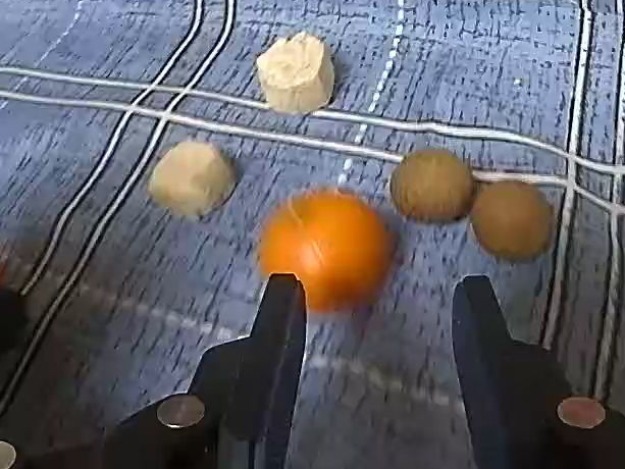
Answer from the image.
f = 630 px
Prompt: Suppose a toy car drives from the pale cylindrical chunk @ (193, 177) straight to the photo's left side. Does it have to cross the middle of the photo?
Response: no

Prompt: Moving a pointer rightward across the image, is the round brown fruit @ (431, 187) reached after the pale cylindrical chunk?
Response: yes

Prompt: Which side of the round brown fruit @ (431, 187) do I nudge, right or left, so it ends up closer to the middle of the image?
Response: right

